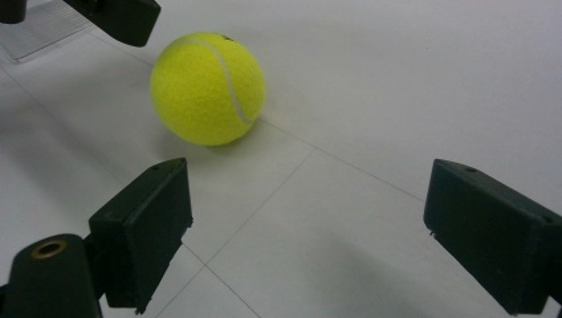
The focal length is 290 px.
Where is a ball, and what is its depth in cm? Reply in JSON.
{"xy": [207, 88], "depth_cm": 14.5}
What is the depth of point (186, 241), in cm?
14.8
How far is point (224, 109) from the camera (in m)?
0.152
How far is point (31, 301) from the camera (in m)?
0.047
